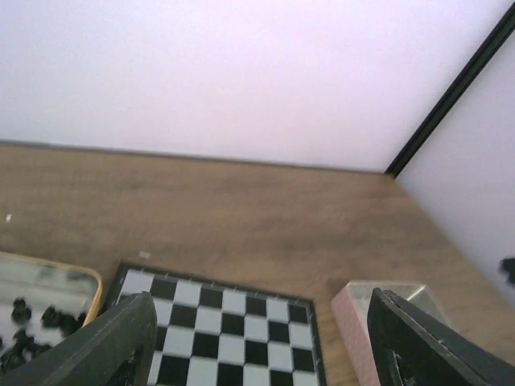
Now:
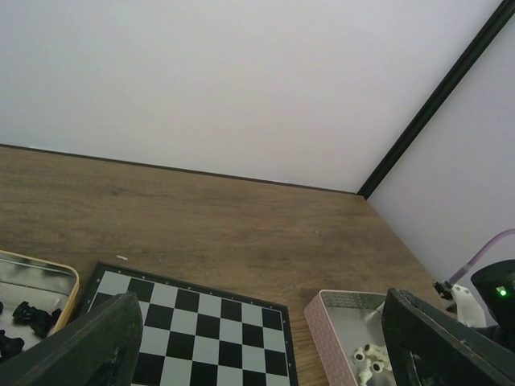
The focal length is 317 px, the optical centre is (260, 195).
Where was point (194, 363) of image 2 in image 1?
[220, 363]
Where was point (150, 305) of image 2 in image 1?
[174, 304]
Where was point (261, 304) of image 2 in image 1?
[287, 298]
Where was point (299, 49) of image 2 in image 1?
[320, 23]
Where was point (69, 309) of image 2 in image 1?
[94, 311]
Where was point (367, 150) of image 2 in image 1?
[395, 128]
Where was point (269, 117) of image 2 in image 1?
[290, 99]
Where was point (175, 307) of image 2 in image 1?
[199, 305]
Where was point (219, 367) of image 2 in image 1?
[245, 366]
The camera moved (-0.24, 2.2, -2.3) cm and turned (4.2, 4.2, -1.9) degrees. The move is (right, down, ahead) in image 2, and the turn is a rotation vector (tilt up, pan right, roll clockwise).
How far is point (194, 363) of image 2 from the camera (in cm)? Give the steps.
In image 1: (220, 363)
Lens distortion: small
Without the rotation = (220, 363) rotated by (-4.2, -4.2, 1.9) degrees = (188, 395)
Shift in y = 395 - 363 = 32 px
Pixels from centre = 395 - 195 = 200 px
Depth = (focal length · move down - pixels from centre · move ahead) / shift = (317 · 2.2 - 200 · (-2.3)) / 32 = (697.4 - (-460)) / 32 = 1157.4 / 32 = 36.2 cm
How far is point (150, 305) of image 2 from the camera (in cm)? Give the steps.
In image 1: (174, 304)
Lens distortion: small
Without the rotation = (174, 304) rotated by (-4.2, -4.2, 1.9) degrees = (141, 330)
Shift in y = 330 - 305 = 25 px
Pixels from centre = 330 - 195 = 135 px
Depth = (focal length · move down - pixels from centre · move ahead) / shift = (317 · 2.2 - 135 · (-2.3)) / 25 = (697.4 - (-310.5)) / 25 = 1007.9 / 25 = 40.3 cm
